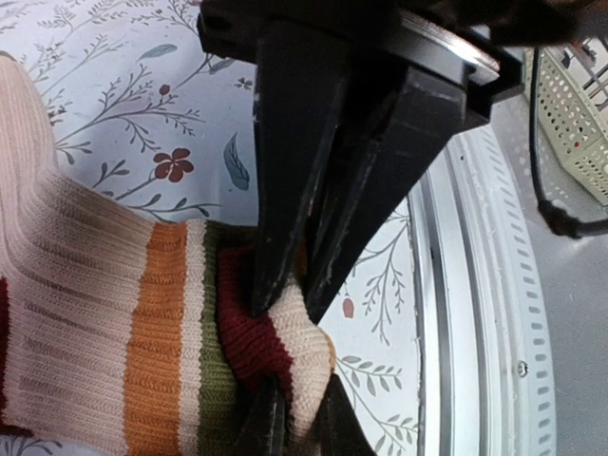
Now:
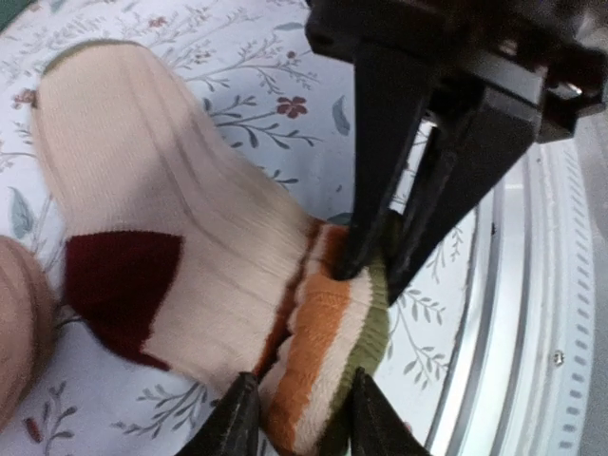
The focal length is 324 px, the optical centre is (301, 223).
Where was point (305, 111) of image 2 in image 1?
[190, 168]
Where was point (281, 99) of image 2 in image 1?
[158, 156]
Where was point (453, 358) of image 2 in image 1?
[421, 415]
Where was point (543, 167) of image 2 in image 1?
[469, 166]
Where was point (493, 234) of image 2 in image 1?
[433, 259]
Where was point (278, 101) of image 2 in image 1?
[155, 160]
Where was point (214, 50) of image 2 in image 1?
[69, 102]
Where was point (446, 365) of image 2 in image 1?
[415, 426]
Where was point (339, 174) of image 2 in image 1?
hidden
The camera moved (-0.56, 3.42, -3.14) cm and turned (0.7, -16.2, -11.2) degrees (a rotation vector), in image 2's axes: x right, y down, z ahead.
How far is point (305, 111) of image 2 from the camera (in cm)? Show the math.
Same point in image 1: (190, 168)
Lens distortion: small
With the camera's turn undone = (190, 168) rotated by (-0.7, 16.2, 11.2) degrees = (297, 164)
Parallax in y = 164 - 111 = 53 px
Pixels from centre = 164 - 223 = -59 px
Depth = (focal length * move down - pixels from centre * move ahead) / parallax = (324 * 3.42 - (-59) * (-3.14)) / 53 = (1108.08 - 185.26) / 53 = 922.82 / 53 = 17.4 cm
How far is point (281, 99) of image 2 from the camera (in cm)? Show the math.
Same point in image 1: (158, 156)
Lens distortion: too large to triangulate
Depth by eye ≈ 17.0 cm
